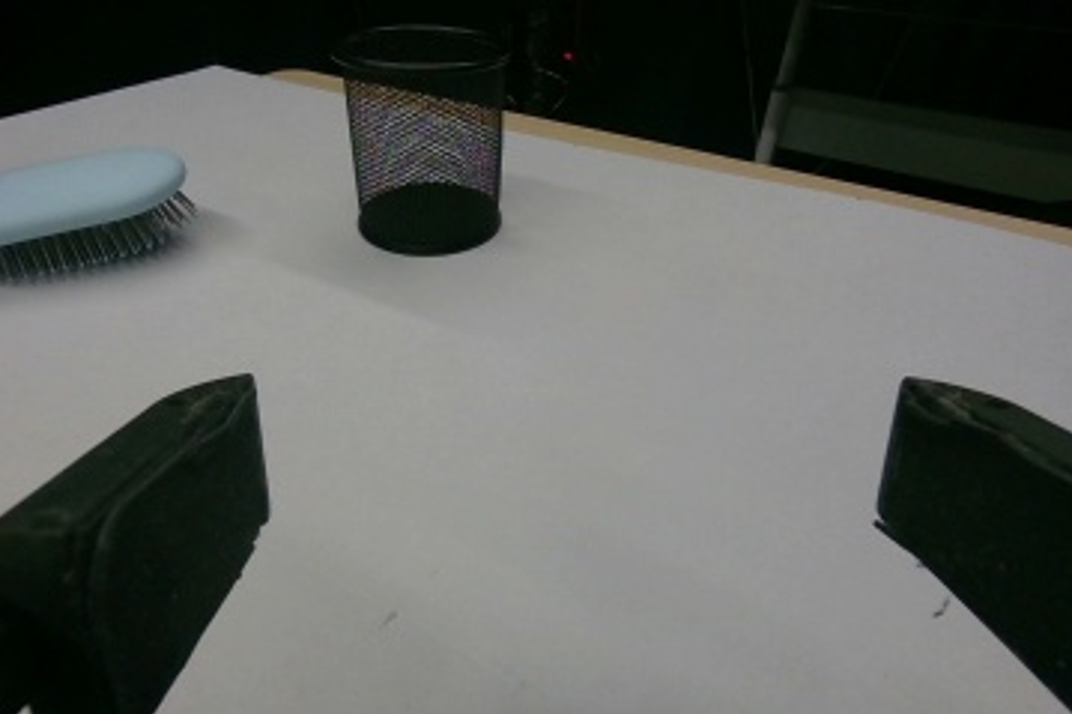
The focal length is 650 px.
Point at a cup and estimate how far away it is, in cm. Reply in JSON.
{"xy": [422, 70], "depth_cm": 29.0}
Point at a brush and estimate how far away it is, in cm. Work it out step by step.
Pixel: (58, 216)
Endpoints: (26, 169), (49, 277)
Size in pixels = √((49 - 26)² + (277 - 169)²) = 110 px
Actual size ≈ 5.6 cm
Depth = focal length · actual size / size in pixels = 650 · 5.6 / 110 = 33.1 cm
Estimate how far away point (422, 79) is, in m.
0.294
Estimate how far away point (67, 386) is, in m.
0.260
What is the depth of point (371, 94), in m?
0.305
